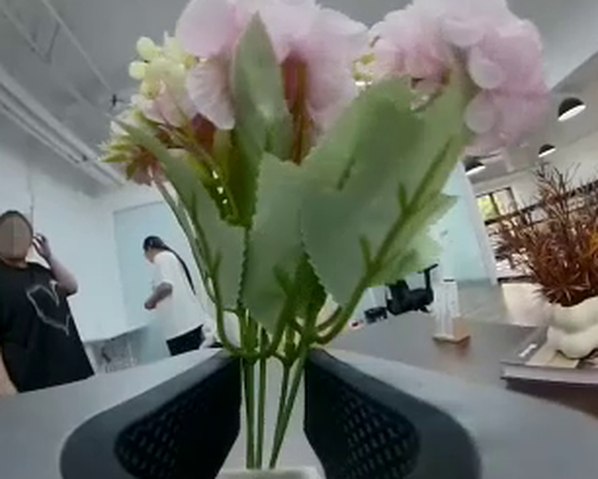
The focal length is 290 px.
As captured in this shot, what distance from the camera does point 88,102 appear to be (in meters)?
2.623

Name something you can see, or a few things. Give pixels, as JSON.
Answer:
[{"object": "green stems", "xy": [278, 435]}]

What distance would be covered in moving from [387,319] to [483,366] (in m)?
0.606

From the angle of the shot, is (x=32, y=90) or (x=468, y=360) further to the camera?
(x=32, y=90)

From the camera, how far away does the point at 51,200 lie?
8.447 ft

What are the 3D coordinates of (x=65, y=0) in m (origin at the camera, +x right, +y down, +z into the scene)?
(-2.061, -2.079, 1.638)

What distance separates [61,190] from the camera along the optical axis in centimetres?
279.1

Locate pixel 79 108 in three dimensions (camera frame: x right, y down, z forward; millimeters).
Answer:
(-2676, -1547, 2805)

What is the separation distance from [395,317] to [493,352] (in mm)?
579

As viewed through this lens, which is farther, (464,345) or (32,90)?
(32,90)

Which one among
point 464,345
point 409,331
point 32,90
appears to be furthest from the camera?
point 32,90

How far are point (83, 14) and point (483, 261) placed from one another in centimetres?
585.3

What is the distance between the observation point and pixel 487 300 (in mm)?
3410

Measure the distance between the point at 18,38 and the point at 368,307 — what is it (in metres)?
4.890

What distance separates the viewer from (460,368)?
53.0cm

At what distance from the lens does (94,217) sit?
3415mm

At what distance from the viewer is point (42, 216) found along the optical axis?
7.803ft

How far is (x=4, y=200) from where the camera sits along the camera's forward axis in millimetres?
1886
